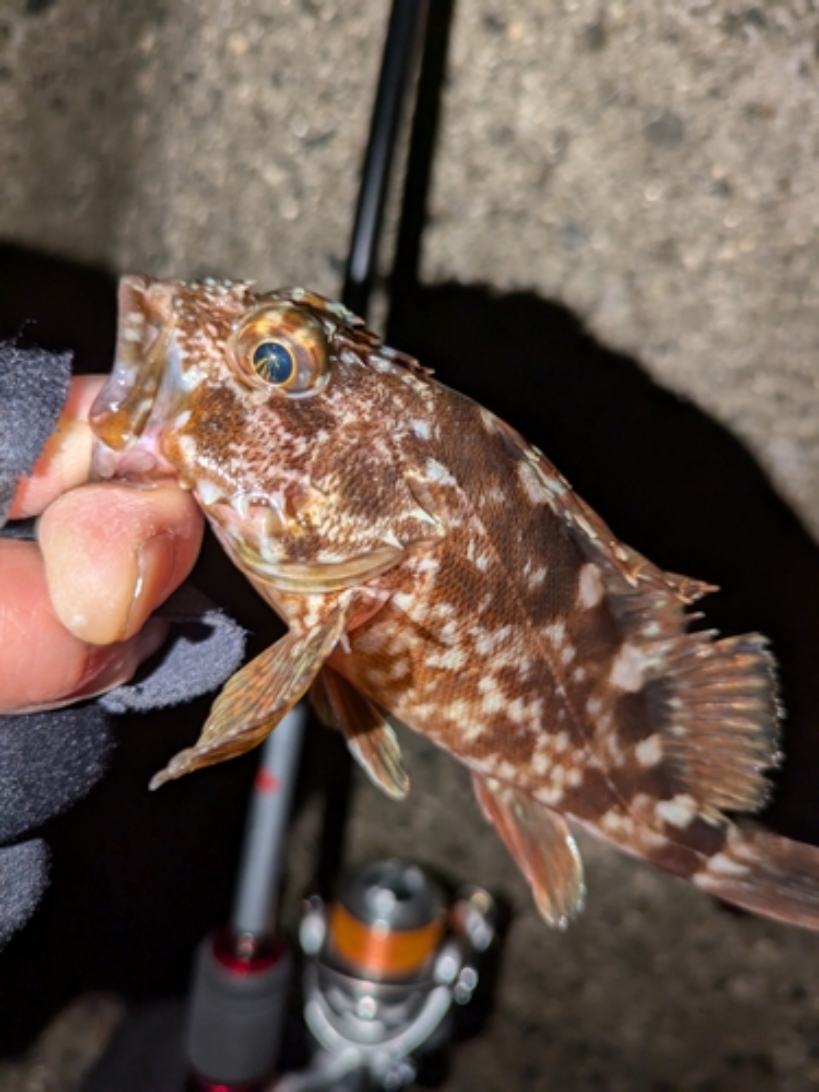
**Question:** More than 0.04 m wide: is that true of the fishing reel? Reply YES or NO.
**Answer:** YES

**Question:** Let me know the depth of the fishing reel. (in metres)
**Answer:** about 0.391 m

